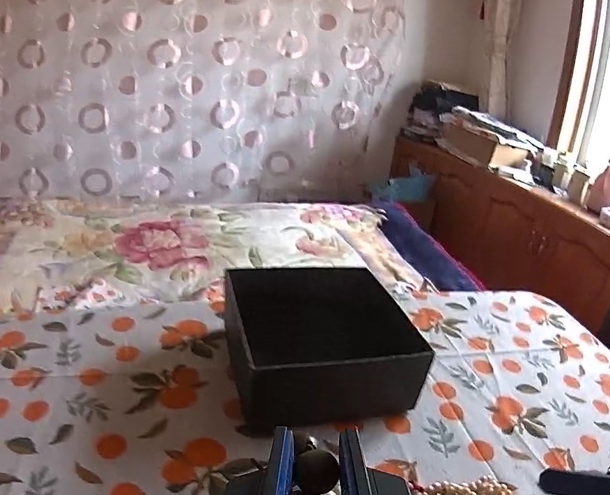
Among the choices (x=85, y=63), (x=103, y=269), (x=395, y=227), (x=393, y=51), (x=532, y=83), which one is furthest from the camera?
(x=393, y=51)

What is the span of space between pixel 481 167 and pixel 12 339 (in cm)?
185.0

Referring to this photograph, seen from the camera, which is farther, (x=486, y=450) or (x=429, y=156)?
(x=429, y=156)

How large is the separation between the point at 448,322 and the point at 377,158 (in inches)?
80.81

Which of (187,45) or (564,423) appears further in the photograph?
(187,45)

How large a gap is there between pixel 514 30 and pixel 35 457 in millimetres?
2532

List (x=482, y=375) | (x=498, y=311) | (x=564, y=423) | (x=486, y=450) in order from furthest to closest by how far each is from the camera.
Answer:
(x=498, y=311), (x=482, y=375), (x=564, y=423), (x=486, y=450)

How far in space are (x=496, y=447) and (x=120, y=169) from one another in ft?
6.76

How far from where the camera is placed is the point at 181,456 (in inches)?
9.23

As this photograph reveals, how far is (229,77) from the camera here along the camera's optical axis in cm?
196.5

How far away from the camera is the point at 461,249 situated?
1.90 meters

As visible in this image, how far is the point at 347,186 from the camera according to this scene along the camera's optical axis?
93.62 inches

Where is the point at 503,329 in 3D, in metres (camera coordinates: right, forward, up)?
(0.217, 0.427, -0.083)

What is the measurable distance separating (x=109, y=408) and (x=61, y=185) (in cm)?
197.6

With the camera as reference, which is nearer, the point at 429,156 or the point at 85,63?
the point at 85,63

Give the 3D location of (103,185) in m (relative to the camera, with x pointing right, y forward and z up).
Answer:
(-0.988, 1.954, 0.341)

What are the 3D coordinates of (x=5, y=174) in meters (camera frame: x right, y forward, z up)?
(-1.458, 1.723, 0.441)

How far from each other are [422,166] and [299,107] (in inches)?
27.41

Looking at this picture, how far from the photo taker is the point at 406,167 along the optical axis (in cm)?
231.2

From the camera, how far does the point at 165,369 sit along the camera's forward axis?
0.31 m

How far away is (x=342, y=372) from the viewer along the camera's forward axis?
0.26 metres

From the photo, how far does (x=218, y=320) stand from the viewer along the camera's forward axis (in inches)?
14.78

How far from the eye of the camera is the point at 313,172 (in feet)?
7.51
